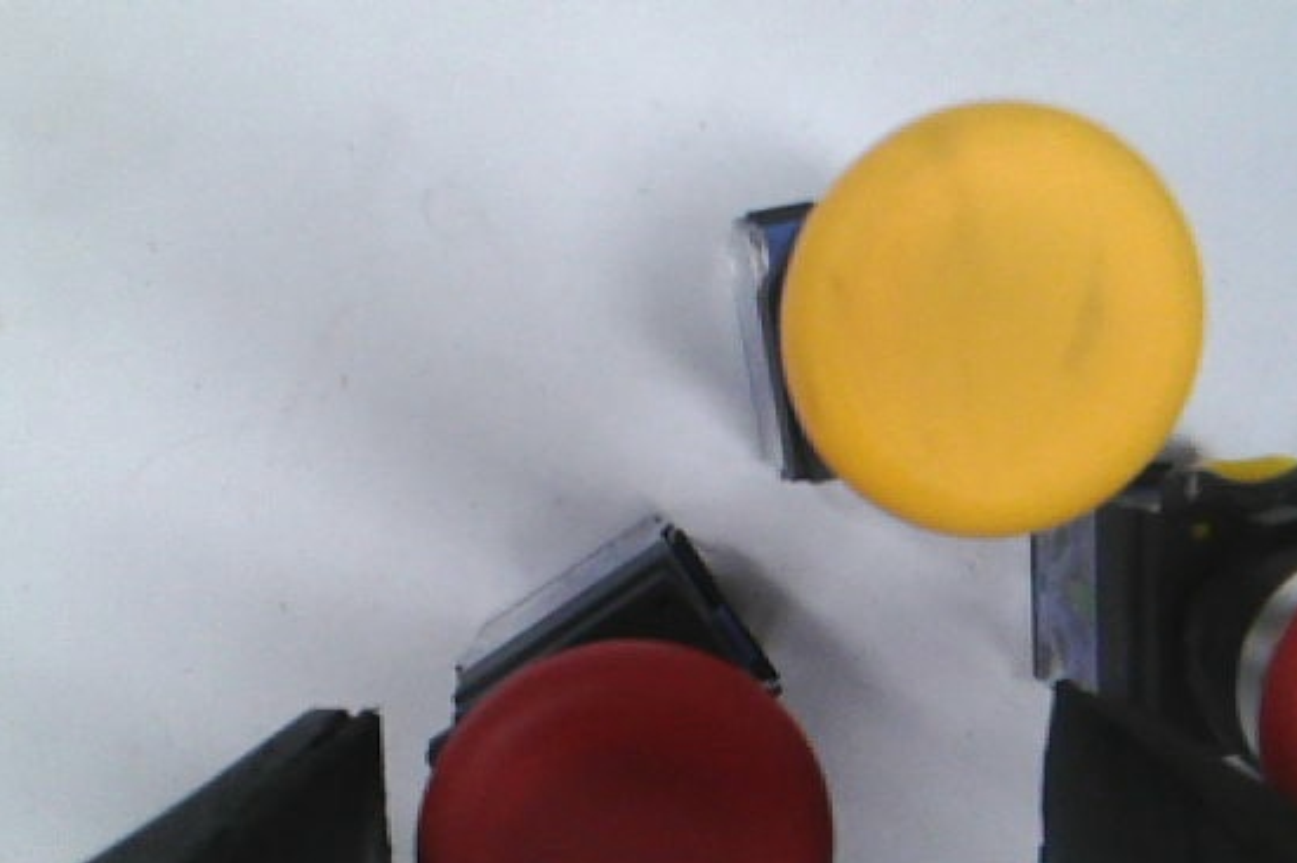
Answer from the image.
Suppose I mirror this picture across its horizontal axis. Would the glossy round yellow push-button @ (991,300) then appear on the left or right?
right

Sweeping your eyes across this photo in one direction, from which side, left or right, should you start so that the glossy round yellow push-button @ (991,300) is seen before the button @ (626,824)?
right

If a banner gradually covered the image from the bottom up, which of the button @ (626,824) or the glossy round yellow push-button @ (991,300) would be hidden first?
the button

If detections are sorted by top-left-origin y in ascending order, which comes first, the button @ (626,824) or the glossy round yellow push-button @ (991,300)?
the glossy round yellow push-button

